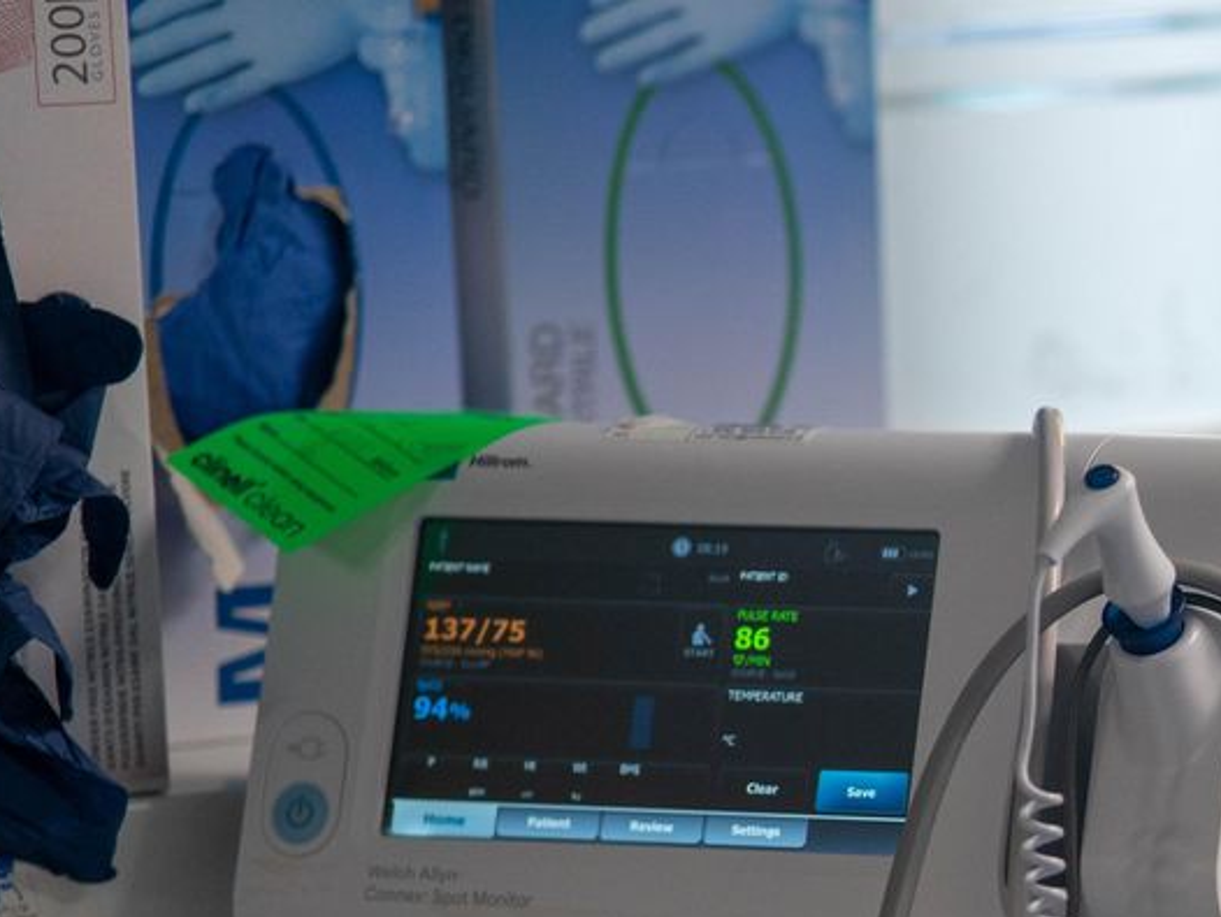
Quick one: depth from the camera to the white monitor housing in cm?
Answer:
92.4 cm
